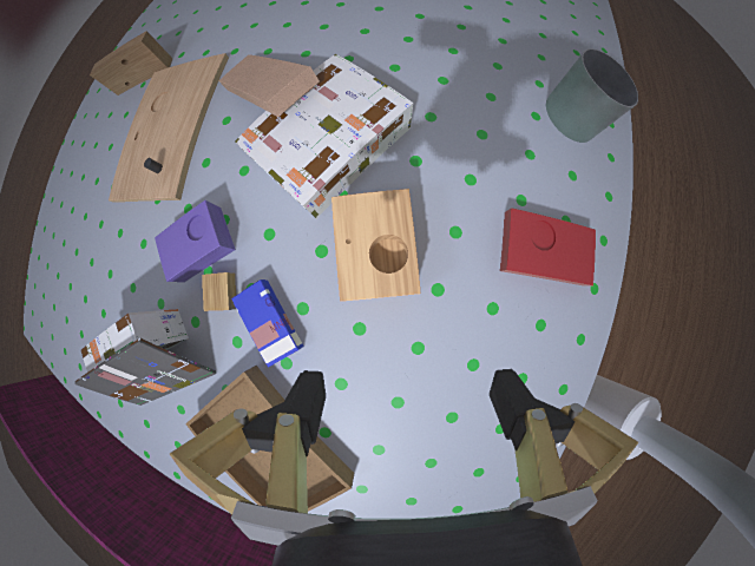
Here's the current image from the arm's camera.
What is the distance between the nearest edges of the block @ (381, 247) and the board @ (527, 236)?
0.087 metres
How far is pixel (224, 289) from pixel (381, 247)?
0.159 metres
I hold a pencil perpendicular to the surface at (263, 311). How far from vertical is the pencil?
0°
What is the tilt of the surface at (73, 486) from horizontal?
90°
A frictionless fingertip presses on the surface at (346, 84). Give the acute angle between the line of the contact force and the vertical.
0°
